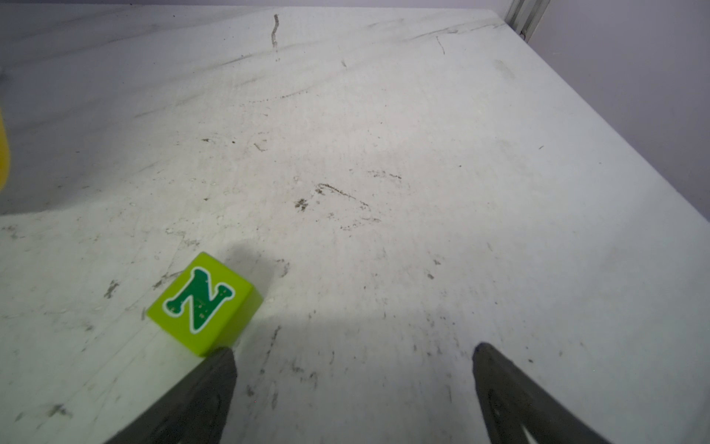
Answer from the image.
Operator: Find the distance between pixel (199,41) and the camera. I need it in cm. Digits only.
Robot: 24.3
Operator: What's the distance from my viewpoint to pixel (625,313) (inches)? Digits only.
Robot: 4.9
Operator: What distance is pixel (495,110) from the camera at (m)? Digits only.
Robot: 0.212
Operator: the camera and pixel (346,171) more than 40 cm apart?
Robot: No.
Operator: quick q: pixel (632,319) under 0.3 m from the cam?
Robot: Yes.
